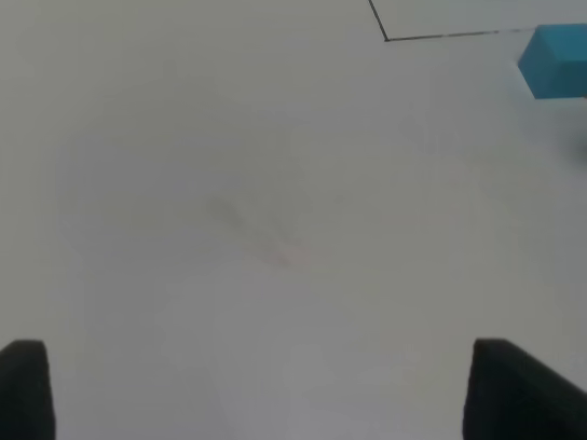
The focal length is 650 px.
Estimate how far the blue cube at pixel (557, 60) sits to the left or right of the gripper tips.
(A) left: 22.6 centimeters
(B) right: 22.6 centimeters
(B)
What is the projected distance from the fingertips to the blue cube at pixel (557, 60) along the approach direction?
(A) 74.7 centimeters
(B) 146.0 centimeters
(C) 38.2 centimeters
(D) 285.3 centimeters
(C)
